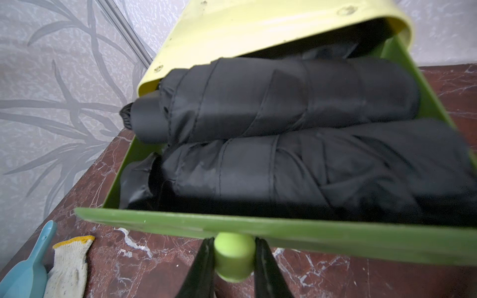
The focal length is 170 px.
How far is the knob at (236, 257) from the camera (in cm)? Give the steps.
Physical size ≈ 1.8 cm
Opposite edges: (215, 256), (253, 259)
Size in the image = √((253 − 215)² + (259 − 256)²) = 38 px
Depth = focal length × physical size / size in the image = 170 × 1.8 / 38 = 8.1 cm
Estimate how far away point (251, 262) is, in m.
0.077
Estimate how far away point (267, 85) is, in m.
0.086
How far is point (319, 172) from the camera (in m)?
0.072
